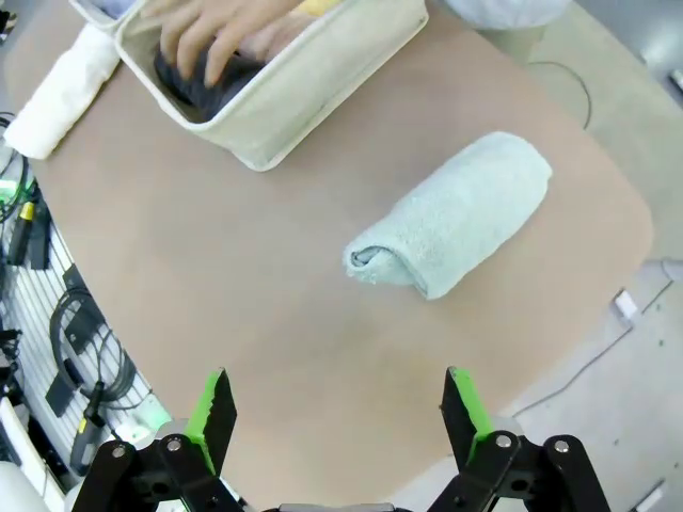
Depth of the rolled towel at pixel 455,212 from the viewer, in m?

0.236 m

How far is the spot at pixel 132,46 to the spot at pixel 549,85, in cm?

139.0 cm

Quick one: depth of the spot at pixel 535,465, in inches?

3.5 in

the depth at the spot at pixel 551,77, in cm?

118.9 cm

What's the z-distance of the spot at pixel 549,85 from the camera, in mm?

1195 mm

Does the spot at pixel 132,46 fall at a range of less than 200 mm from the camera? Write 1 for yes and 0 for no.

0

